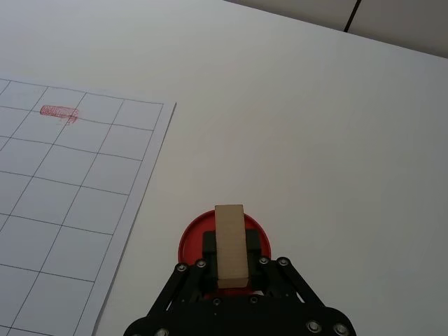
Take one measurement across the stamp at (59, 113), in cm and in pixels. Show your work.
Real size ≈ 3.6 cm
Edge pixels: (40, 111), (77, 116)
Size in pixels = √((77 - 40)² + (116 - 111)²) = 37 px
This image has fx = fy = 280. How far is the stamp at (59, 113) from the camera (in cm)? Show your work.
Distance = focal length · real size / size in pixels = 280 · 3.6 / 37 = 27.2 cm
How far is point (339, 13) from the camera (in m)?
0.338
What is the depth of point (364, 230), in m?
0.218
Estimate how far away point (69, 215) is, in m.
0.206
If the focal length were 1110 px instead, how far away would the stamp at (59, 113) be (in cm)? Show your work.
Distance = focal length · real size / size in pixels = 1110 · 3.6 / 37 = 108.0 cm
